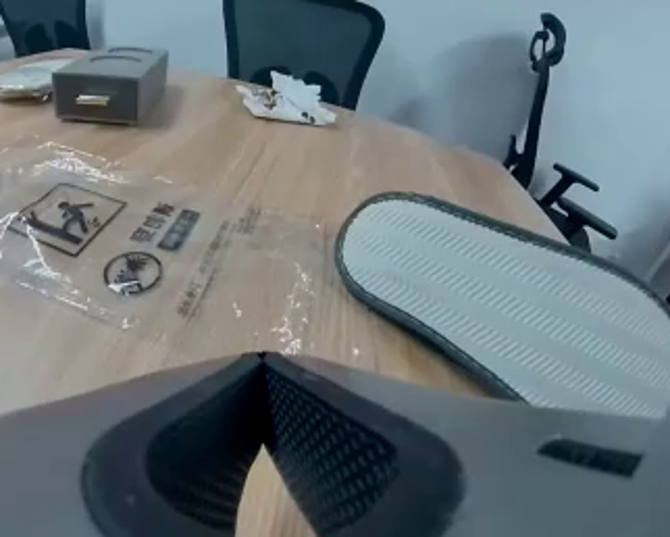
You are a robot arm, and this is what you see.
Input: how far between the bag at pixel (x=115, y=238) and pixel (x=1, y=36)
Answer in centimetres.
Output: 198.5 cm
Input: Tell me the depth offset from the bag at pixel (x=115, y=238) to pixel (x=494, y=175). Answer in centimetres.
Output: 42.5 cm
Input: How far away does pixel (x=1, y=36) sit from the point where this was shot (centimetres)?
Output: 74.1 cm
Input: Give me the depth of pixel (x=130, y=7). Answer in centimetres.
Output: 99.4 cm
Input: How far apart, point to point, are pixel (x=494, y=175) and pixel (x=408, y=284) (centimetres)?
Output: 51.6 cm
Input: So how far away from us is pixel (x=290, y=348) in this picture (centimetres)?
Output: 19.1 cm
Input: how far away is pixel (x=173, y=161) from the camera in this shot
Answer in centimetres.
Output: 29.3 cm
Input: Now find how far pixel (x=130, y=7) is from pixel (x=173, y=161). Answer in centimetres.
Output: 159.0 cm
